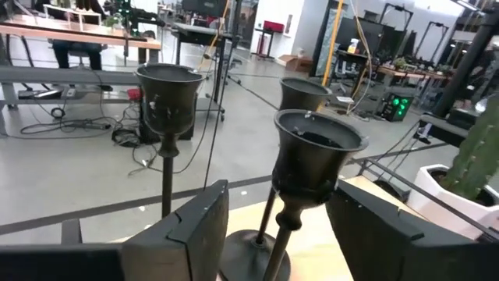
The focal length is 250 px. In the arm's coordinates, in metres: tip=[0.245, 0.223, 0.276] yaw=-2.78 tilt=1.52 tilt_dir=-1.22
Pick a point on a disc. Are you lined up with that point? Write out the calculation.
Disc: at (245, 254)
Spot straight below the gripper: (274, 187)
Error right in the image ≈ 0.009 m (as if seen from straight overhead; perspective puts the point's pixel left of the landing spot)
Error up in the image ≈ 0.070 m (as if seen from straight overhead; perspective puts the point's pixel below the landing spot)
Image right, in the arm's axes = (cos(yaw), sin(yaw)) = (cos(-2.78), sin(-2.78)) = (-0.935, -0.354)
Image up, in the arm's axes = (-sin(yaw), cos(yaw)) = (0.354, -0.935)
Move = error right × image right + error up × image up = 0.009 × (-0.935, -0.354) + 0.070 × (0.354, -0.935) = (0.016, -0.069) m
New position = tip + move = (0.245, 0.223) + (0.016, -0.069) = (0.261, 0.154) m
Length of the move = √(0.016² + (-0.069)²) = 0.071 m
Lined up (within 0.02 m)? 0.071 ≥ 0.02, so no
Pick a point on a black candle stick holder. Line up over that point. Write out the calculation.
Black candle stick holder: at (170, 81)
Spot straight below the gripper: (274, 187)
Error right in the image ≈ -0.052 m
Error up in the image ≈ 0.015 m
Image right, in the arm's axes = (cos(yaw), sin(yaw)) = (cos(-2.78), sin(-2.78)) = (-0.935, -0.354)
Image up, in the arm's axes = (-sin(yaw), cos(yaw)) = (0.354, -0.935)
Move = error right × image right + error up × image up = -0.052 × (-0.935, -0.354) + 0.015 × (0.354, -0.935) = (0.054, 0.004) m
New position = tip + move = (0.245, 0.223) + (0.054, 0.004) = (0.299, 0.227) m
Length of the move = √(0.054² + 0.004²) = 0.054 m
Lined up before moving (within 0.02 m)? 0.054 ≥ 0.02, so no
